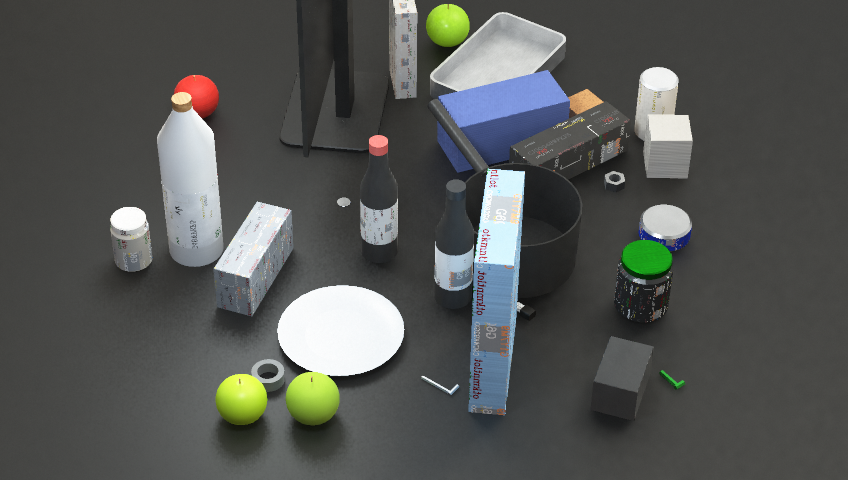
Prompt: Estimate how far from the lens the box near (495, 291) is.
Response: 2.58 metres

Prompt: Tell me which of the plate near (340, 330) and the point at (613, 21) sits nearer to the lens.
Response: the plate near (340, 330)

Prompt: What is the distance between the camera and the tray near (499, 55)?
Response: 3.40 metres

